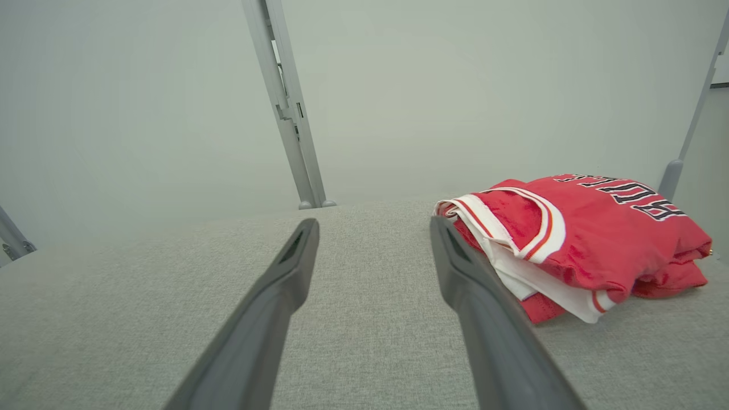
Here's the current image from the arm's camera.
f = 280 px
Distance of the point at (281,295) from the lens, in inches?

3.0 in.

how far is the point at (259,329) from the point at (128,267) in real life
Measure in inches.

16.9 in.

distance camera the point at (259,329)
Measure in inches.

2.6 in.

